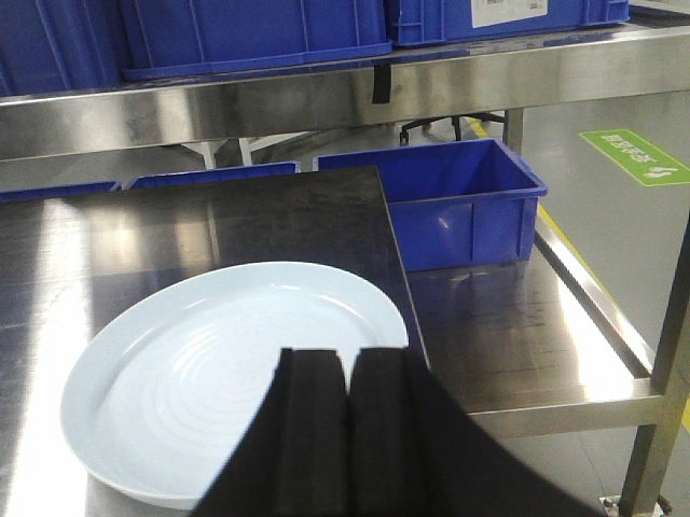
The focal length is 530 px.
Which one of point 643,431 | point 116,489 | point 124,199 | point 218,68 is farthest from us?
point 643,431

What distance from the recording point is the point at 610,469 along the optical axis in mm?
1144

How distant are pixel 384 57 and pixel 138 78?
29.7cm

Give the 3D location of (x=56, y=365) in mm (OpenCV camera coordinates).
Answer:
(-182, 79, 340)

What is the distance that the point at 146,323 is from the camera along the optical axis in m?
0.34

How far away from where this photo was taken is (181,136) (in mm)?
553

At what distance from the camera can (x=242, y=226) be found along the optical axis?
0.49 meters

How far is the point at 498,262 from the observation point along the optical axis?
1.13 meters

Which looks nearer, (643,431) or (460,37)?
(460,37)

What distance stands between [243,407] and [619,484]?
1.11 metres

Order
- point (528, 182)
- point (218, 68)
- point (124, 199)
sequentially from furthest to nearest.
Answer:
point (528, 182) → point (218, 68) → point (124, 199)

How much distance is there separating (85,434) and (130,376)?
0.05m

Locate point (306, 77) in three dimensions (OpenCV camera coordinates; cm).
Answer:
(-3.9, -16.2, 53.2)

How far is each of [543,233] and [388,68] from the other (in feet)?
2.52

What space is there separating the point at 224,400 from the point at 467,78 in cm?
39.6

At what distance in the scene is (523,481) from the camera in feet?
0.23

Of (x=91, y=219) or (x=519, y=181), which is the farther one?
(x=519, y=181)

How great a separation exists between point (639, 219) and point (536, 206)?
1.08m

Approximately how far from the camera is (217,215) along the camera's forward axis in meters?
0.52

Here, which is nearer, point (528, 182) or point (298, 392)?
point (298, 392)

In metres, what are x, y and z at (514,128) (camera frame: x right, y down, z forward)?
(0.394, -0.263, 1.260)

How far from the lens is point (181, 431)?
26.8cm

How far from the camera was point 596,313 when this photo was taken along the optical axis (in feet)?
3.19
